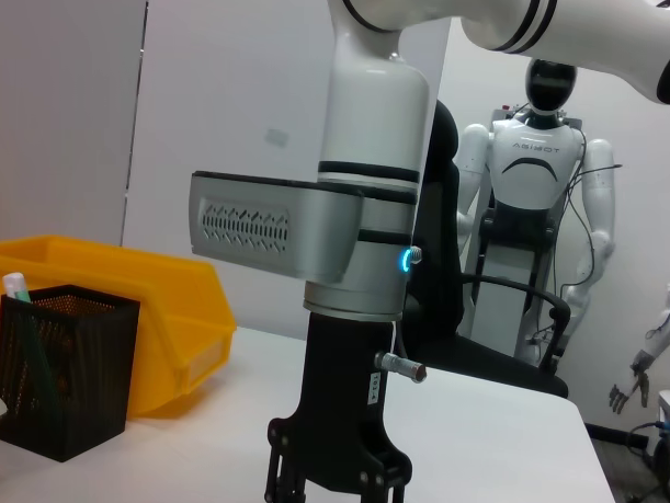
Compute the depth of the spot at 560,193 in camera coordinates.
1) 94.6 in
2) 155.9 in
1
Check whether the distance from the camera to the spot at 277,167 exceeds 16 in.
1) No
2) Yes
2
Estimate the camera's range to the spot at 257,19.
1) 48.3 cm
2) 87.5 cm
2
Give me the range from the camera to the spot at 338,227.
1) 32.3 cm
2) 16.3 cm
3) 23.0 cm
1
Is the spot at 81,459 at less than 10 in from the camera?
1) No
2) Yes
1
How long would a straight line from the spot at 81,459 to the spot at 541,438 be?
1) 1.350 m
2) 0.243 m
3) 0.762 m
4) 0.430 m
4
